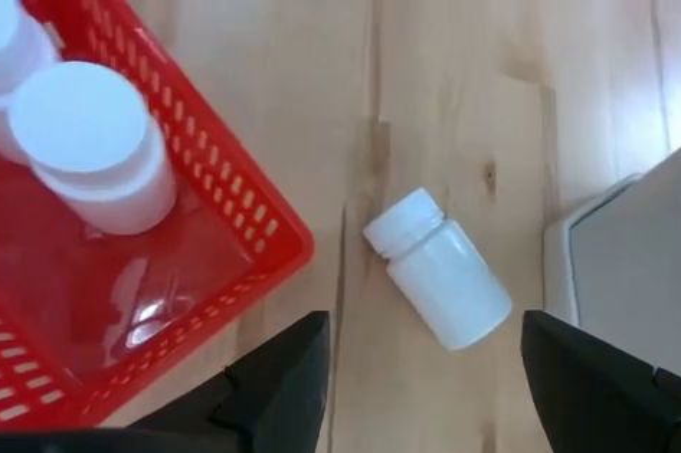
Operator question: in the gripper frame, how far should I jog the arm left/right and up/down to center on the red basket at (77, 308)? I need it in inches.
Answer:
Aligning the claw with the red basket at (77, 308) in the end effector's frame takes 5.5 in to the left and 1.2 in down.
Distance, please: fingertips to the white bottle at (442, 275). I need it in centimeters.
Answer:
Something like 9.7 cm.
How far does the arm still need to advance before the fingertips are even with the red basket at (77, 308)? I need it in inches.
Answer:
Around 2.9 in forward.
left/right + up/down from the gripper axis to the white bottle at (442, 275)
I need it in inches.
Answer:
Go 0.4 in to the right and 1.0 in down.
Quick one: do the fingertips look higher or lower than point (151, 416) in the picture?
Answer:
The fingertips are higher in the picture.
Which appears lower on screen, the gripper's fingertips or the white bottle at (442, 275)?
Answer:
In the picture, the gripper's fingertips appear lower than the white bottle at (442, 275).
